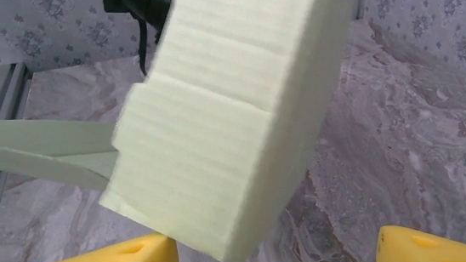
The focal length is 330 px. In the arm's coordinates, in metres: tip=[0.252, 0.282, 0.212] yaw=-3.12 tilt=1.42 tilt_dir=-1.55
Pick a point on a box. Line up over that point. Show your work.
Box: pixel (247, 67)
Where the gripper would land: (277, 244)
Error right in the image ≈ -0.009 m
Error up in the image ≈ 0.016 m
Image right, in the arm's axes = (cos(yaw), sin(yaw)) = (cos(-3.12), sin(-3.12)) = (-1.000, -0.022)
Image up, in the arm's axes = (-sin(yaw), cos(yaw)) = (0.022, -1.000)
Move = error right · image right + error up · image up = -0.009 · (-1.000, -0.022) + 0.016 · (0.022, -1.000) = (0.009, -0.016) m
Target = tip + move = (0.252, 0.282) + (0.009, -0.016) = (0.261, 0.266) m
Distance to move = √(0.009² + (-0.016)²) = 0.018 m
Lined up before the move (within 0.02 m)? 0.018 < 0.02, so yes
